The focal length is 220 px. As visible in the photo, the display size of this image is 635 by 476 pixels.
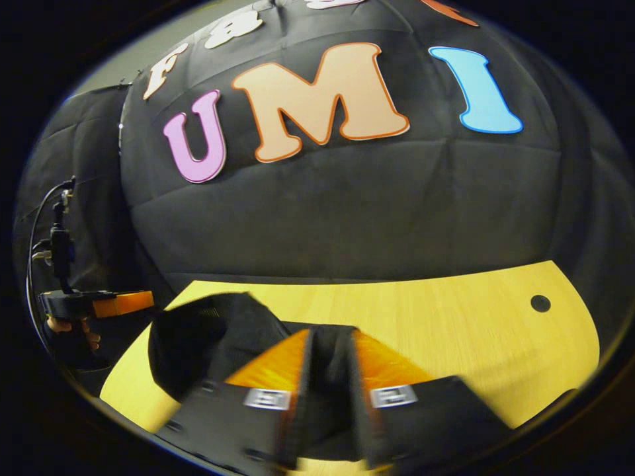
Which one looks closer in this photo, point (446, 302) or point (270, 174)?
point (446, 302)

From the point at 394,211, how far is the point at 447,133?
256 millimetres

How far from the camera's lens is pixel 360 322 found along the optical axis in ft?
1.25

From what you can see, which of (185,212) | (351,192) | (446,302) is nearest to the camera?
(446,302)

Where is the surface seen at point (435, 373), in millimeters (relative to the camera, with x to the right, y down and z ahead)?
(175, 222, 227)

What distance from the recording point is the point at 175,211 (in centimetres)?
66.6

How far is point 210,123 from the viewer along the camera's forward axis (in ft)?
1.55

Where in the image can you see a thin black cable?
(35, 225)

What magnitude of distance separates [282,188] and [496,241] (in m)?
0.59

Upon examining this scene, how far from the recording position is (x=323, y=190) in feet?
1.67

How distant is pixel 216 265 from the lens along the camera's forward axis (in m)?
0.73

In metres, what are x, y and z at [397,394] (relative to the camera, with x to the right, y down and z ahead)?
(0.029, 0.062, 0.054)

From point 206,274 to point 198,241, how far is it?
16.7 cm

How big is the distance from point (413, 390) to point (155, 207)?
957mm

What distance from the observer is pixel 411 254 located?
0.52 metres

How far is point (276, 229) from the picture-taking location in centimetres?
59.3

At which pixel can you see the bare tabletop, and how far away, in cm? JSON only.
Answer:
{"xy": [468, 317], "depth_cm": 30.9}

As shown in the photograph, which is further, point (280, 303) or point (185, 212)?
point (185, 212)

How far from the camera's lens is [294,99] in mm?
404
